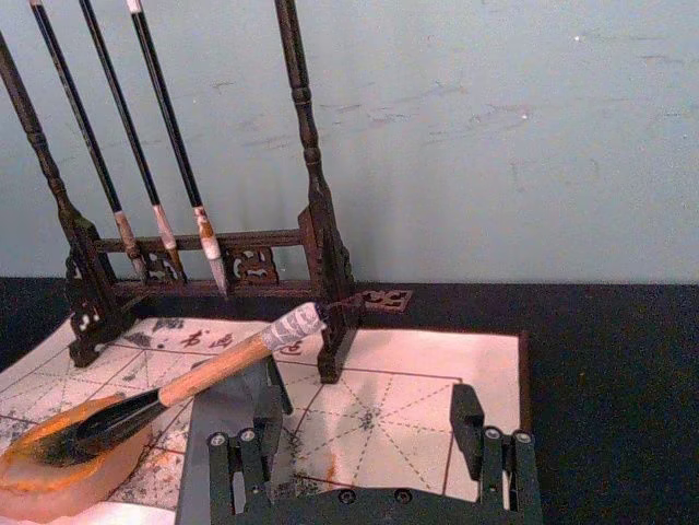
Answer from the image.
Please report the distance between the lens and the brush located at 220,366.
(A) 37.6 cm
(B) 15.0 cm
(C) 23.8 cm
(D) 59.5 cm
C
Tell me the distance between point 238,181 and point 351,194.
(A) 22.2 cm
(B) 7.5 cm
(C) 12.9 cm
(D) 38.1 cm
C
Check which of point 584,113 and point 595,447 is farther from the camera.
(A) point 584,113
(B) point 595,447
A
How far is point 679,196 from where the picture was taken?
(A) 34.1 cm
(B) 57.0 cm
A
